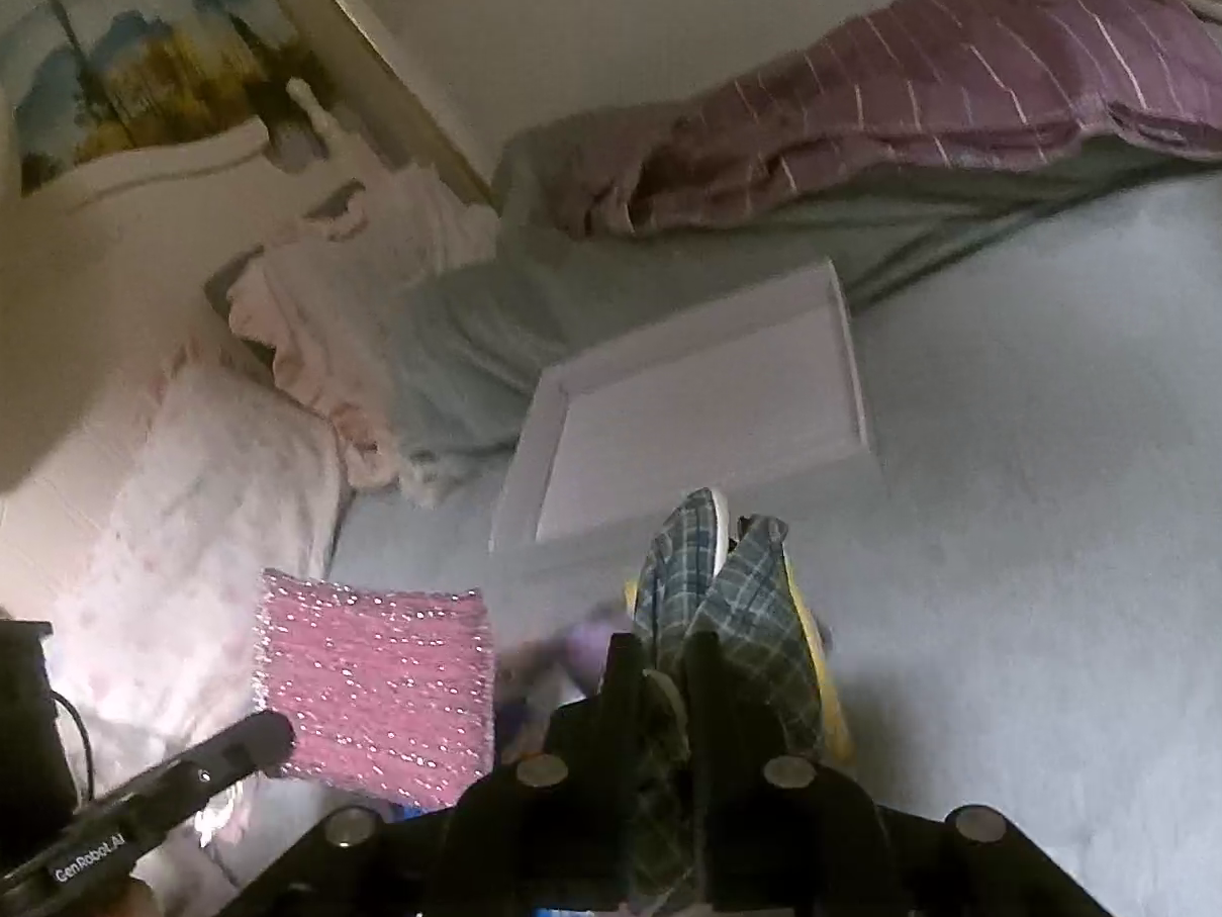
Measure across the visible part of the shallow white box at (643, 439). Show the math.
Physical size ≈ 27.2 cm
Edge pixels: (501, 487), (857, 369)
Apparent size = √((857 − 501)² + (487 − 369)²) = 375 px
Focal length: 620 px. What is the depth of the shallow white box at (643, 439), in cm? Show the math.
Depth = focal length × physical size ÷ apparent size = 620 × 27.2 ÷ 375 = 45.0 cm
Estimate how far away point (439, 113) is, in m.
1.138
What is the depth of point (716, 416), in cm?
43.9
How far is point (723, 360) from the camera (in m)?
0.475
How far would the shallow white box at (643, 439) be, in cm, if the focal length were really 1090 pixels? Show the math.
Depth = focal length × physical size ÷ apparent size = 1090 × 27.2 ÷ 375 = 79.1 cm
